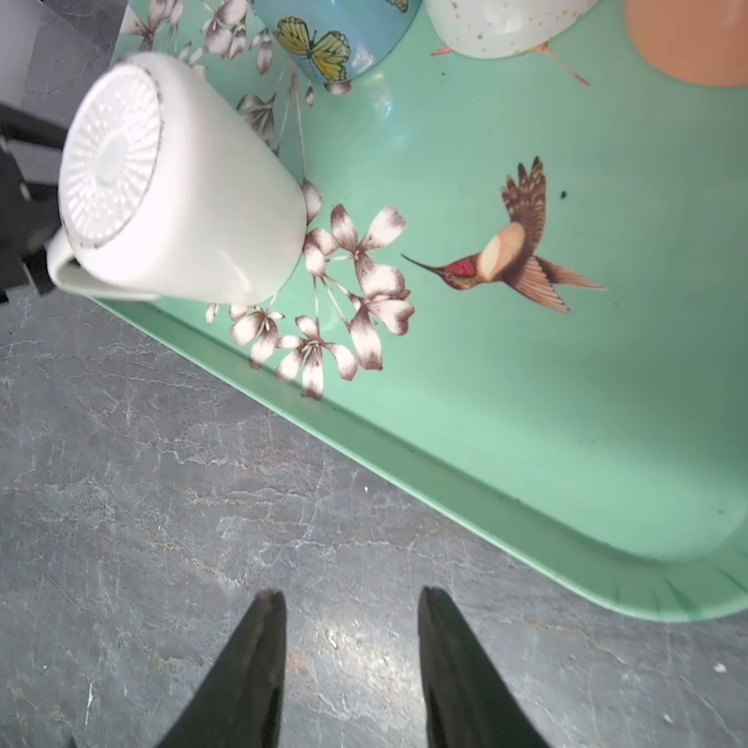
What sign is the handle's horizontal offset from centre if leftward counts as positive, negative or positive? positive
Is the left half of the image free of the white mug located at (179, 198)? no
